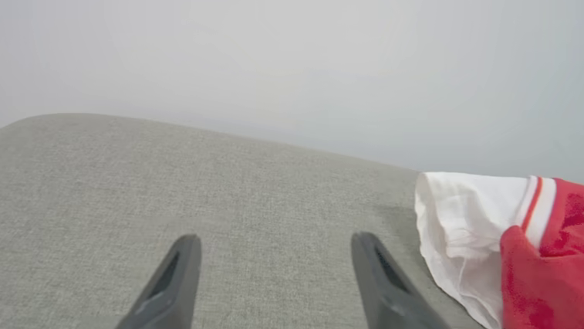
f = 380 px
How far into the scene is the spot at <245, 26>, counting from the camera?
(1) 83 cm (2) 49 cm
2
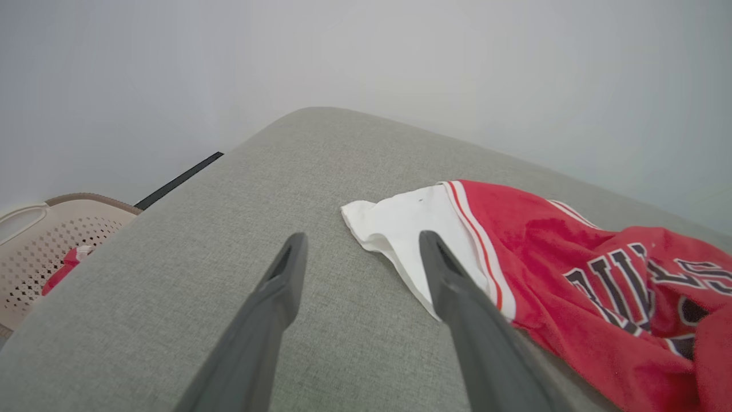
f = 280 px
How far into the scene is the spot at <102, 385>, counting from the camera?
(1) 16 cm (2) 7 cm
1
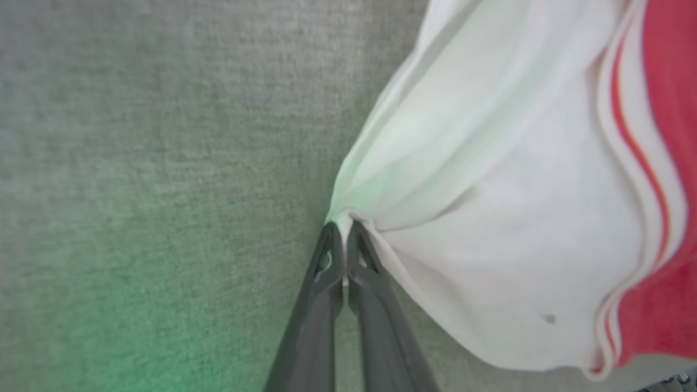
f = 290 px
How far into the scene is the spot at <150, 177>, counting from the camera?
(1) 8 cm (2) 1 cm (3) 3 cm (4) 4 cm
1
